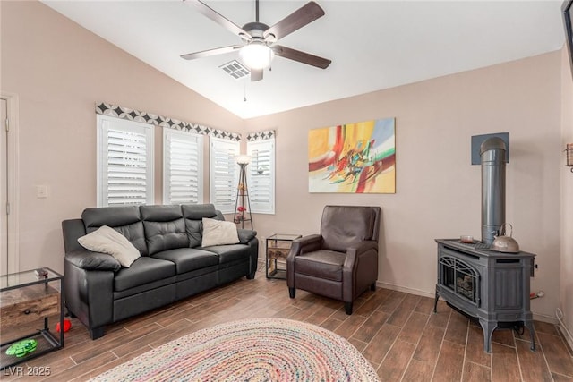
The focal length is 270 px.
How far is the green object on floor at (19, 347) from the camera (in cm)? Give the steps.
Edge pixels: (6, 354), (37, 341)
Physical size ~ 26.0 cm
Size in pixels = sqrt((37 - 6)**2 + (354 - 341)**2) = 34 px
Depth = focal length * physical size / size in pixels = 270 * 26.0 / 34 = 206.5 cm
